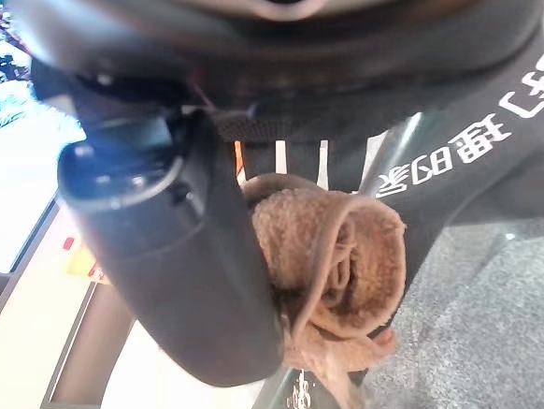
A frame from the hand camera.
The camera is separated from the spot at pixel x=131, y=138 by 6 cm.
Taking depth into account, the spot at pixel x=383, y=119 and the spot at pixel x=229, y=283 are 6 cm apart.
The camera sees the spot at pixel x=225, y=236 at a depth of 7 cm.
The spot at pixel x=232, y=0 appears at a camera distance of 4 cm.
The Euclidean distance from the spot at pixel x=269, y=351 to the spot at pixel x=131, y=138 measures 7 cm.
